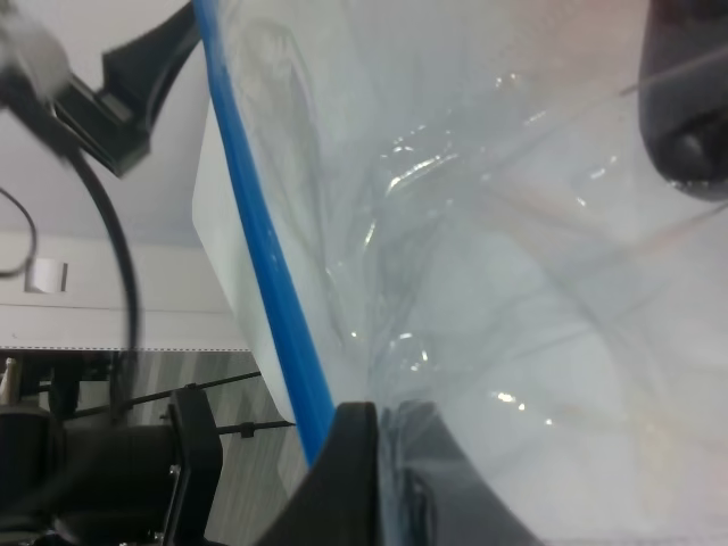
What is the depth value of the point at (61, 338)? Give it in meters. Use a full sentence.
From the lens, the point at (61, 338) is about 1.538 meters away.
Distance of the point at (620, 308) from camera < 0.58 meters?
yes
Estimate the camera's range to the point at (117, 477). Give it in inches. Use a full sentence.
Looking through the camera, the point at (117, 477) is about 21.9 inches away.
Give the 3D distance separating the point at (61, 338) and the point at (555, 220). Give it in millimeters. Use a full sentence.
Between the point at (61, 338) and the point at (555, 220), the distance is 1470 millimeters.
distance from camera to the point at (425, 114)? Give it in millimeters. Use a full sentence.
Relative to the camera, the point at (425, 114) sits at a depth of 362 millimeters.
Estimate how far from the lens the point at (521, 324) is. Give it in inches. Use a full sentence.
The camera sees the point at (521, 324) at a depth of 11.6 inches.
